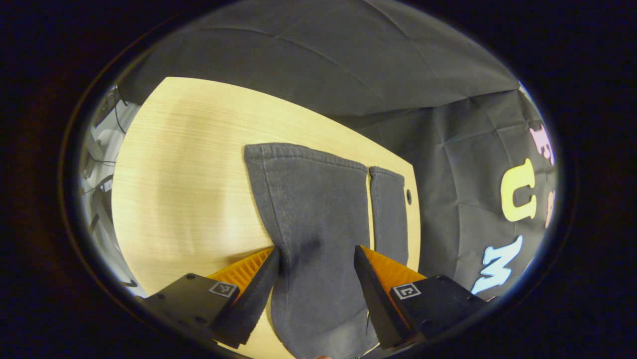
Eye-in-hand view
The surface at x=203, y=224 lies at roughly 138 mm from the camera.
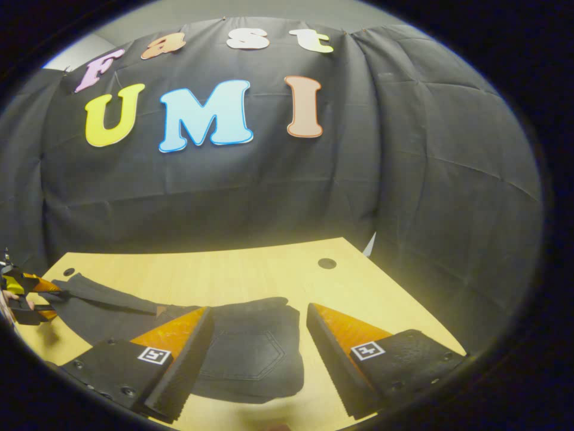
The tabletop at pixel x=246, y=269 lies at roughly 470 mm from the camera.
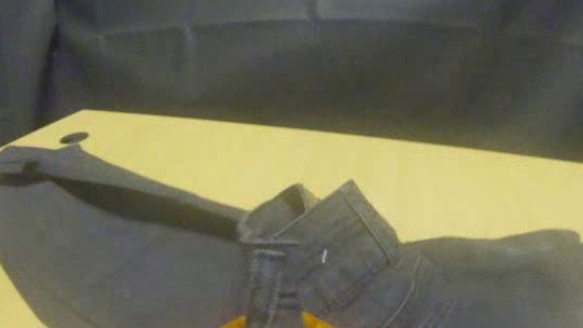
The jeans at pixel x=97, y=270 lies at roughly 225 mm from the camera.
